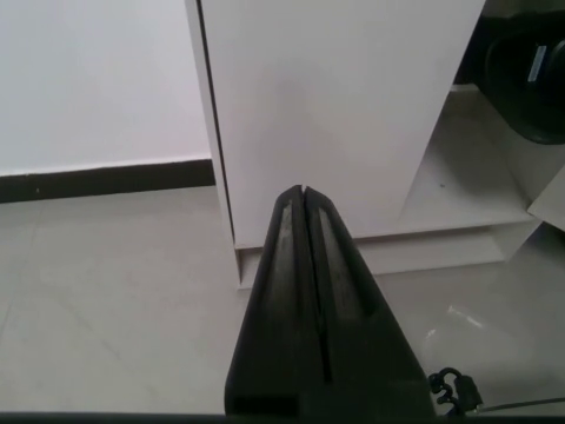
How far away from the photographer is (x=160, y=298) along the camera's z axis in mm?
567

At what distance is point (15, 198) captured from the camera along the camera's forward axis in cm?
63.6

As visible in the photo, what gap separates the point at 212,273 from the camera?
1.953 ft

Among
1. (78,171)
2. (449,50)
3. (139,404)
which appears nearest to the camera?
(449,50)

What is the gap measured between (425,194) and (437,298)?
0.169 m

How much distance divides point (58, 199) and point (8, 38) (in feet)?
0.921

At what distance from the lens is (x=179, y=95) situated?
555 millimetres

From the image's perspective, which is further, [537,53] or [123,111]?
[123,111]

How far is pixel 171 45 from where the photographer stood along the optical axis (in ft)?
1.643

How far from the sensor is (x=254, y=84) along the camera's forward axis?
1.018ft

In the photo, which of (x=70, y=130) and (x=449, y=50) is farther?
(x=70, y=130)

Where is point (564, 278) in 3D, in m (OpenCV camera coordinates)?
(0.457, 0.108, 0.623)

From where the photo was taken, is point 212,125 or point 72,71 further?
point 72,71

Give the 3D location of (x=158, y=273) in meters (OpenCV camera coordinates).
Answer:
(-0.195, 0.097, 0.591)

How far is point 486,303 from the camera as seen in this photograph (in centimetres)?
59.0

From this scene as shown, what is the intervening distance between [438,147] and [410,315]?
0.849ft

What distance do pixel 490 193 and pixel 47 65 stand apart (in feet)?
2.083

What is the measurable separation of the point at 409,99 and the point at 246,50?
155mm

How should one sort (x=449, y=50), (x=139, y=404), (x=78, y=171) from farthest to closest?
(x=78, y=171) > (x=139, y=404) > (x=449, y=50)

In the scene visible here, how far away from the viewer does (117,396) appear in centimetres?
48.5

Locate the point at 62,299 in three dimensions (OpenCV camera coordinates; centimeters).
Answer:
(-33.1, 13.2, 55.9)

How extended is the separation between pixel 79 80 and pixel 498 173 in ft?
2.014

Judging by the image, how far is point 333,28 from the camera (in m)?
0.286
